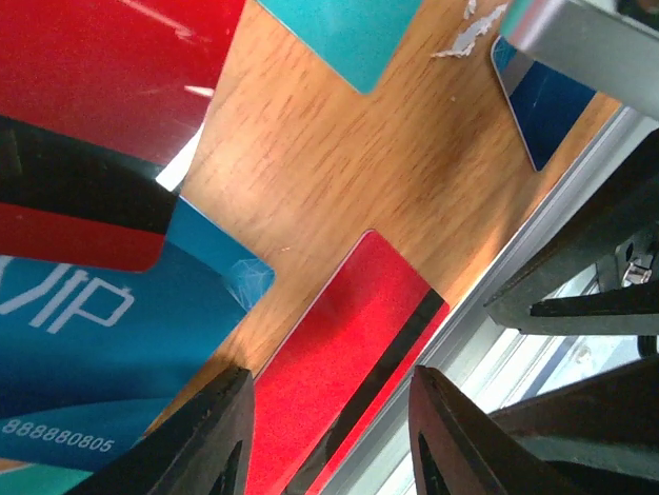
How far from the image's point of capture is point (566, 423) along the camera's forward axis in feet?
0.28

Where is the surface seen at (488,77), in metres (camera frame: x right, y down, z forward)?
(0.041, -0.044, 0.106)

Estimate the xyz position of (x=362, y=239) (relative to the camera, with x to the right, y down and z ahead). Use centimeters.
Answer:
(0.8, -0.2, 10.2)

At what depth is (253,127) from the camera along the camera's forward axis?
0.244ft

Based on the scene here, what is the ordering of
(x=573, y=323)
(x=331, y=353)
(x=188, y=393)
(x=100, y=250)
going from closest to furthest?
(x=100, y=250) < (x=188, y=393) < (x=331, y=353) < (x=573, y=323)

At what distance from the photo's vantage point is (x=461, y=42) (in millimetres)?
96

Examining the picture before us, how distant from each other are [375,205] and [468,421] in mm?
52

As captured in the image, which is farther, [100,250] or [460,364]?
[460,364]

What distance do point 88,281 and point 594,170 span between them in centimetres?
18.7

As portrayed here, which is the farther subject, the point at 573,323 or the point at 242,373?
the point at 573,323

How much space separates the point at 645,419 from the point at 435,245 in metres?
0.06

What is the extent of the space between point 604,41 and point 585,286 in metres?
0.17

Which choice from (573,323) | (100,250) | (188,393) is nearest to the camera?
(100,250)

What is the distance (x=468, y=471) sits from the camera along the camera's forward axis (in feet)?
0.20

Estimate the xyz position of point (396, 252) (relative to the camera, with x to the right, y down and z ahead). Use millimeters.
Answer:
(18, 1, 111)

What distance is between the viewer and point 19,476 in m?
0.07

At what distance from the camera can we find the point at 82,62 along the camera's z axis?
0.176 ft

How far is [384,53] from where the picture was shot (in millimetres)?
84

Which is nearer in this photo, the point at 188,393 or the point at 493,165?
the point at 188,393

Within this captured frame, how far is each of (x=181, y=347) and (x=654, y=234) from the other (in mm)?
223

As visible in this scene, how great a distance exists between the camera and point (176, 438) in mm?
62

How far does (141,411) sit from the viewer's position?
0.08 metres

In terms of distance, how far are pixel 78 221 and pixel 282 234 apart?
38 millimetres
